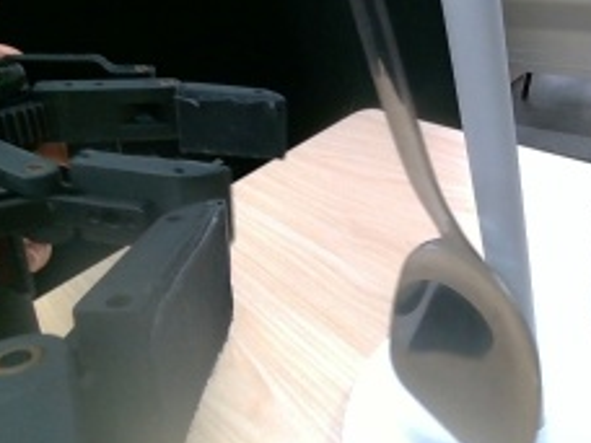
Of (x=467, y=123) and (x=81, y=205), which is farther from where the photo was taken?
(x=467, y=123)

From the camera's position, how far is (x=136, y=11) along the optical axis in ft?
4.055

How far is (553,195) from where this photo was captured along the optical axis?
466 mm

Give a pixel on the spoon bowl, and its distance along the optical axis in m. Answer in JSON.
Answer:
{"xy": [462, 369], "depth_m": 0.228}

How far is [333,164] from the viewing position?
2.057 feet

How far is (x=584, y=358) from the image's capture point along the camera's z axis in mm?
315

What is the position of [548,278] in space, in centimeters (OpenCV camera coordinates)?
(18.2, 4.1, 38.9)

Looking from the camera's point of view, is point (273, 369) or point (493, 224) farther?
point (273, 369)

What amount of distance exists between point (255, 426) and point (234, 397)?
1.23 inches

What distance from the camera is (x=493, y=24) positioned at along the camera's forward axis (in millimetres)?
173

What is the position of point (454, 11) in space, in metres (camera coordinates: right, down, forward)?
(0.051, -0.068, 0.174)

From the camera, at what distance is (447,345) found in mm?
230

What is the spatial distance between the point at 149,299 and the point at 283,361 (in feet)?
1.144

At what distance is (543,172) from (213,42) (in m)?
1.017

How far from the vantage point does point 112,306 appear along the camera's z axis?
0.227ft

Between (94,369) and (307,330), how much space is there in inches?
14.26

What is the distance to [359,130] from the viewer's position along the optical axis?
677mm

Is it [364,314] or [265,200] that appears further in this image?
[265,200]
